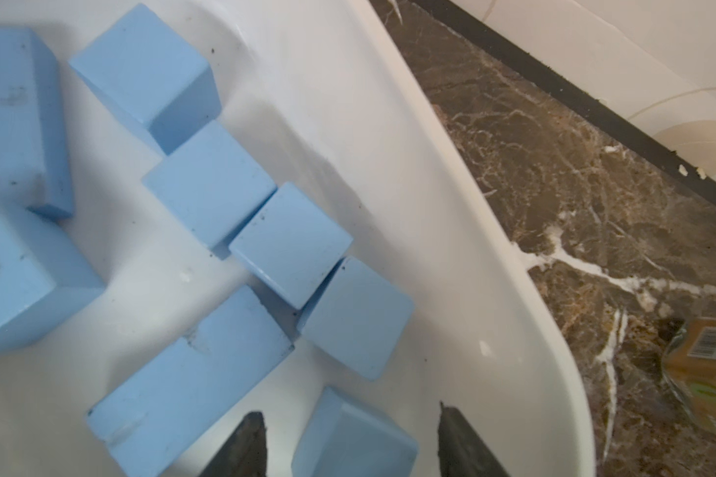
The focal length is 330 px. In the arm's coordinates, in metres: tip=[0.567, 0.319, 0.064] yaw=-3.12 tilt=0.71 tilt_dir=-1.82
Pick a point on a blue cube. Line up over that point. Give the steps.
Blue cube: at (351, 462)
Going straight down, the gripper lands at: (333, 400)
Gap right in the image ≈ 0.001 m
Gap up in the image ≈ -0.011 m
Image right, in the arm's axes = (cos(yaw), sin(yaw)) = (cos(-3.12), sin(-3.12)) = (-1.000, -0.022)
Image up, in the arm's axes = (-sin(yaw), cos(yaw)) = (0.022, -1.000)
Move = gap right × image right + gap up × image up = 0.001 × (-1.000, -0.022) + (-0.011) × (0.022, -1.000) = (-0.001, 0.011) m
Goal = tip + move = (0.567, 0.319) + (-0.001, 0.011) = (0.566, 0.330) m
Length of the move = √((-0.001)² + 0.011²) = 0.011 m
Lined up before the move (within 0.02 m)? 0.011 < 0.02, so yes
